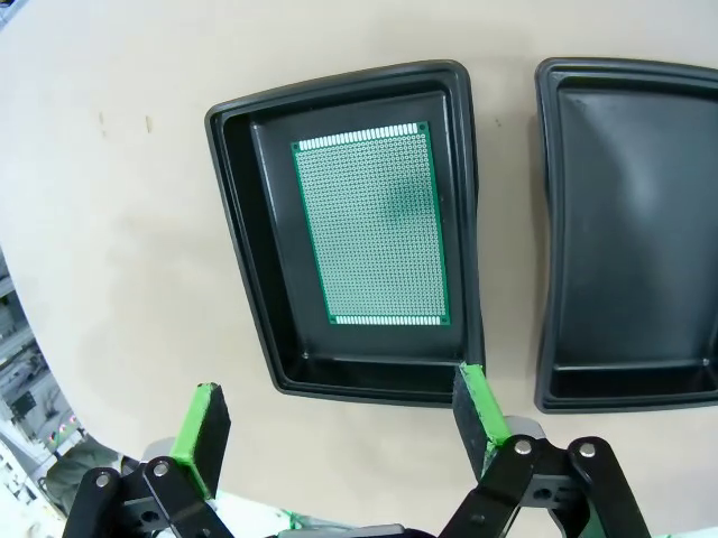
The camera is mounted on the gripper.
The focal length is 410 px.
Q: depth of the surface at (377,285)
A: About 245 mm
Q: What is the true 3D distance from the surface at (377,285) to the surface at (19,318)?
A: About 2280 mm
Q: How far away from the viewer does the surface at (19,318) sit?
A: About 1601 mm
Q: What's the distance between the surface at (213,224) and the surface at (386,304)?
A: About 129 mm
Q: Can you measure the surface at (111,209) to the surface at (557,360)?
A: About 351 mm
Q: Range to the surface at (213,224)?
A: About 265 mm
